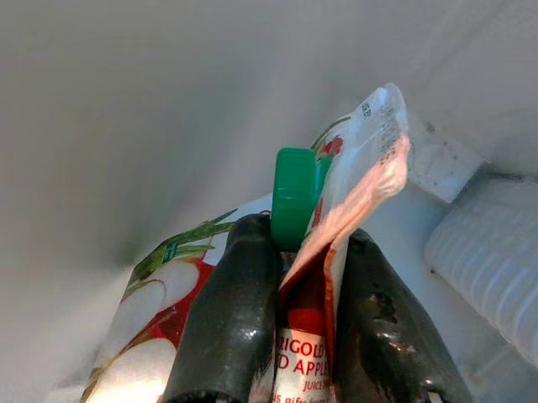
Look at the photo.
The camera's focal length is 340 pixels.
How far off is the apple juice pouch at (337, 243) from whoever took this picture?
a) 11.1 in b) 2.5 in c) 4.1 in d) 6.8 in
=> b
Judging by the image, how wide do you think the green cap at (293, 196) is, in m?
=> 0.010 m
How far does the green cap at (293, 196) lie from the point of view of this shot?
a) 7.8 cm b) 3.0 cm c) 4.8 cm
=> a
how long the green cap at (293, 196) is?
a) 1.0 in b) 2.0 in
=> a
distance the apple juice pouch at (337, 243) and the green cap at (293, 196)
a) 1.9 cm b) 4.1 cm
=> a
